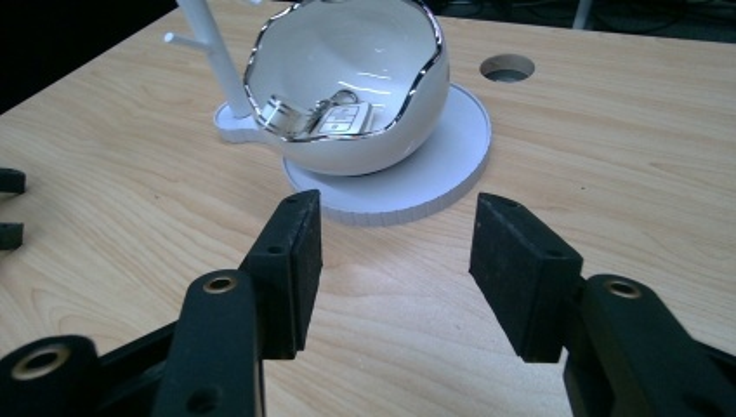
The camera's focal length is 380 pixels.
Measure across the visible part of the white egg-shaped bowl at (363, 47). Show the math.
Physical size ~ 13.1 cm
Edges: (245, 87), (448, 87)
Apparent size = 448 - 245 = 203 px
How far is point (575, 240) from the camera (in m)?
0.231
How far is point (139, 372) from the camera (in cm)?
6.5
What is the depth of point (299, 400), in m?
0.200
